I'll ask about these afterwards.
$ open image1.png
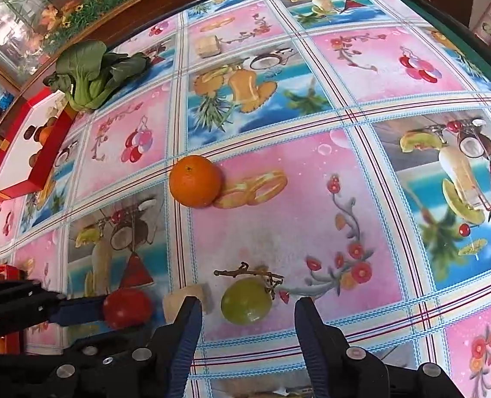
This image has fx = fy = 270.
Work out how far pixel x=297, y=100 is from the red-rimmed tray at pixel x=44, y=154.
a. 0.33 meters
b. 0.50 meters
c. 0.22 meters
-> a
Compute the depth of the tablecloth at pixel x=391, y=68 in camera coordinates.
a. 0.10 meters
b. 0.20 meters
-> b
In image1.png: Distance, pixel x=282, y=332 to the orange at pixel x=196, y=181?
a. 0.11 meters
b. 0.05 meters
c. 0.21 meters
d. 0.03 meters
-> a
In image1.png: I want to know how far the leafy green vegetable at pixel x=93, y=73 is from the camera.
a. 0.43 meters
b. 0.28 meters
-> b
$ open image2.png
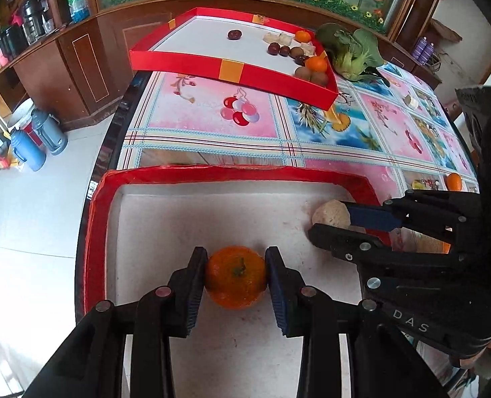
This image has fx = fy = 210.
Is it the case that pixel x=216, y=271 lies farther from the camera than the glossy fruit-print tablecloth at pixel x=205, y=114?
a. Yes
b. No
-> b
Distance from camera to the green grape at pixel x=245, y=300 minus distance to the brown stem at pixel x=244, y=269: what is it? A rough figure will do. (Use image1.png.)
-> -0.03 meters
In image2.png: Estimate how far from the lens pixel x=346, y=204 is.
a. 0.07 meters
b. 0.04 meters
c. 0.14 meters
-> c
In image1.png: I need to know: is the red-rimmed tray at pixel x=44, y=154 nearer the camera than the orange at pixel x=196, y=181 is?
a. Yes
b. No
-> b
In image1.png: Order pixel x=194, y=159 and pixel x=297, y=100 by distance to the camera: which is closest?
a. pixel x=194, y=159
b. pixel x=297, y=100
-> a
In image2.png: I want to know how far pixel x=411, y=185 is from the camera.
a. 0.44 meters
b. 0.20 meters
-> b
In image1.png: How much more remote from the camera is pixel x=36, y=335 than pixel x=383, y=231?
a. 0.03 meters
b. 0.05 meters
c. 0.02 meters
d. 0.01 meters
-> b
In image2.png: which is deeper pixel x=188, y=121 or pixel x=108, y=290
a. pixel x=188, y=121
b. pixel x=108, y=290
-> a
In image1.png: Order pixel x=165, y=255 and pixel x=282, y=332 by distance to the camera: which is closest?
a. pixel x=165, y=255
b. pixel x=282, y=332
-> b
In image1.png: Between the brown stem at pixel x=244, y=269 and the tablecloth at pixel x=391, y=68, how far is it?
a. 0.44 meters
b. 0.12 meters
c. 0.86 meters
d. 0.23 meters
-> d
